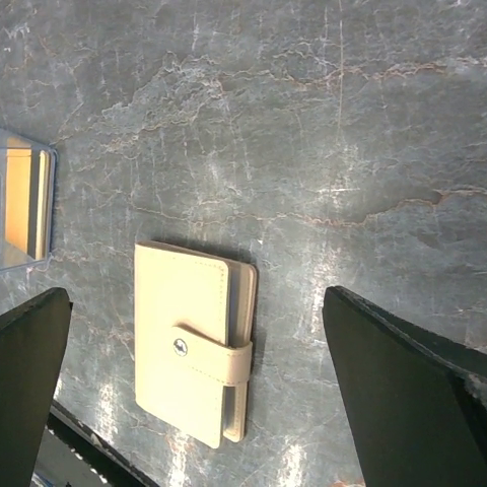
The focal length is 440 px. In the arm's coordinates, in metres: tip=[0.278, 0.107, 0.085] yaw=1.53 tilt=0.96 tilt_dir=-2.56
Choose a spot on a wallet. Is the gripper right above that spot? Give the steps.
Wallet: at (194, 288)
Spot straight below the gripper: (300, 261)
Offset right in the image ≈ -0.053 m
Offset up in the image ≈ -0.018 m
Image right, in the arm's axes = (cos(yaw), sin(yaw)) = (cos(1.53), sin(1.53)) = (0.041, 0.999)
Image up, in the arm's axes = (-sin(yaw), cos(yaw)) = (-0.999, 0.041)
Move = offset right × image right + offset up × image up = -0.053 × (0.041, 0.999) + (-0.018) × (-0.999, 0.041) = (0.016, -0.054) m
Target = tip + move = (0.278, 0.107) + (0.016, -0.054) = (0.294, 0.053) m
Length of the move = √(0.016² + (-0.054)²) = 0.056 m
Lined up (within 0.02 m)? 0.056 ≥ 0.02, so no
